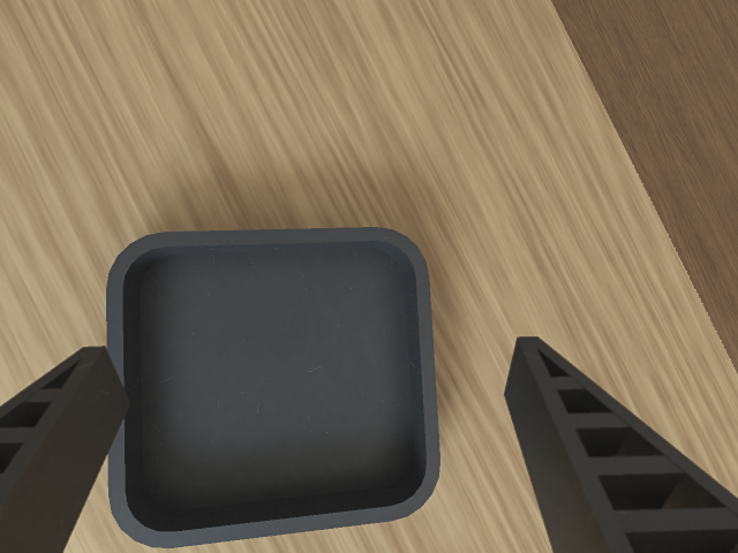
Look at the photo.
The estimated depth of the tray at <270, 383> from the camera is 232mm.
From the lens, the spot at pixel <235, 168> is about 241mm away.
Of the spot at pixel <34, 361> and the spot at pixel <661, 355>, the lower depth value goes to the spot at pixel <34, 361>.
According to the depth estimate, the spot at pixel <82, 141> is 230mm from the camera.
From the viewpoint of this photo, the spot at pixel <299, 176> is 246mm away.
